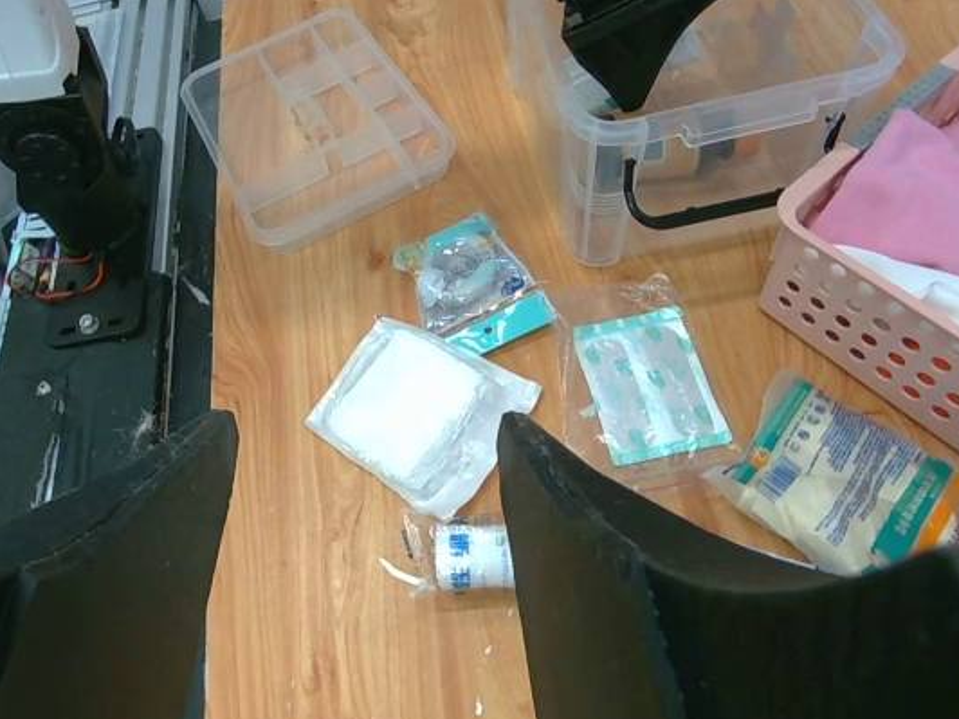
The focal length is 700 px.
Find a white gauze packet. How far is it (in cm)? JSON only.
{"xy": [413, 406], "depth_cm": 40.1}
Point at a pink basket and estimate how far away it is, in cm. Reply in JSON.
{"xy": [907, 350], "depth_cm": 33.1}
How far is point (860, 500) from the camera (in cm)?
32.8
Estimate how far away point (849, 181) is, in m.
0.346
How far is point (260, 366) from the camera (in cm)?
45.0
